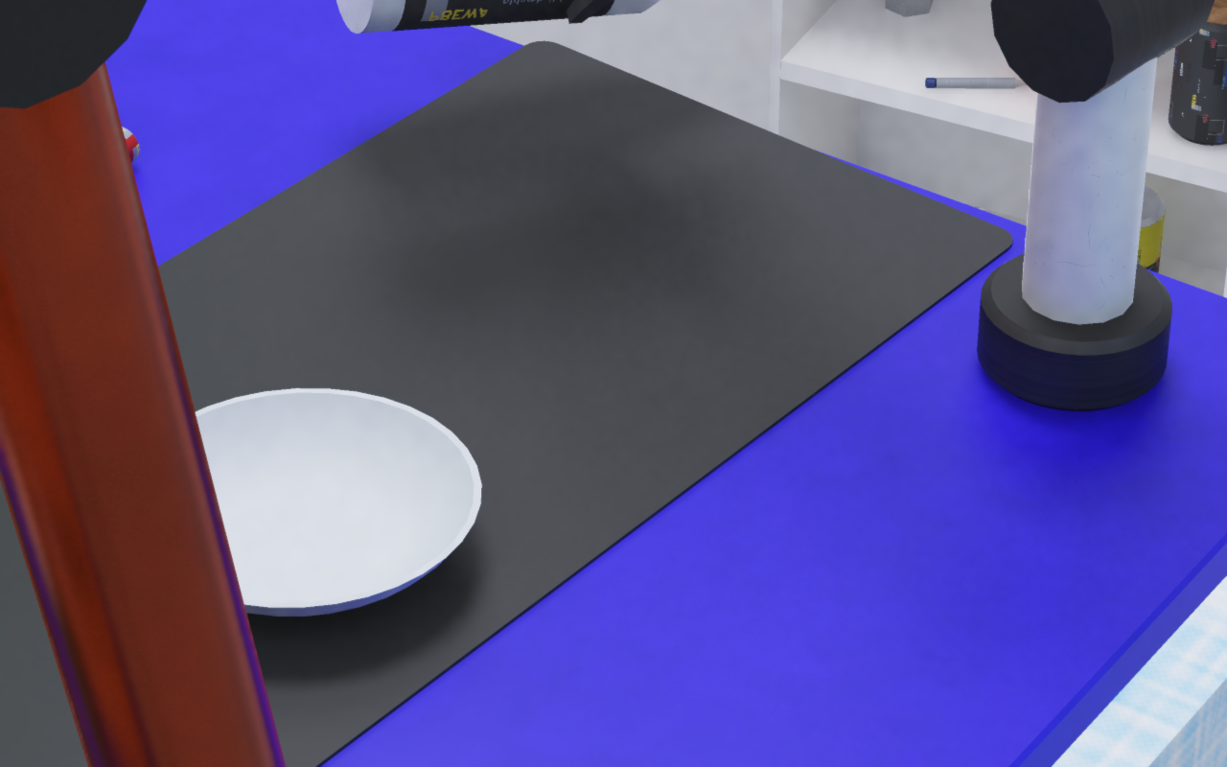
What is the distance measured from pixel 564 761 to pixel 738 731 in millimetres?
66

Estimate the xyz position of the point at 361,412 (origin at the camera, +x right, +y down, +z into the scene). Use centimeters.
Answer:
(-10.1, 1.2, 150.1)

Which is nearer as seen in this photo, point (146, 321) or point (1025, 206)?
point (146, 321)

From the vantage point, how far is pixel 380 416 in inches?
59.01

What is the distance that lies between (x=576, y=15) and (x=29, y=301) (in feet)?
2.603

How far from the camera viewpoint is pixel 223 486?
58.52 inches

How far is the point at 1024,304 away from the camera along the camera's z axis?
1.547 meters

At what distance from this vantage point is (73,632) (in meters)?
0.980

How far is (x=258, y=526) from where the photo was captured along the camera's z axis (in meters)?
1.470

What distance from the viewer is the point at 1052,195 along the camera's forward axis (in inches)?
59.35

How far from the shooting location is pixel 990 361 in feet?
5.097

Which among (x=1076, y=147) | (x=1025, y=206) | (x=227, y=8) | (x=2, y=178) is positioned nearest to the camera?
(x=2, y=178)

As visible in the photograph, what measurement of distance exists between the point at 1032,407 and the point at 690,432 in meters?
0.143

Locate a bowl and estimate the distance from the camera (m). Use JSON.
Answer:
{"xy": [335, 496], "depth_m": 1.487}

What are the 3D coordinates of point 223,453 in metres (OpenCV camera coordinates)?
(-0.156, 0.028, 1.493)

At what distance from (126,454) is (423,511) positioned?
0.535m

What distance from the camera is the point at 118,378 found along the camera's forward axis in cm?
92.4

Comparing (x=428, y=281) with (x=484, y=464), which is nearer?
(x=484, y=464)
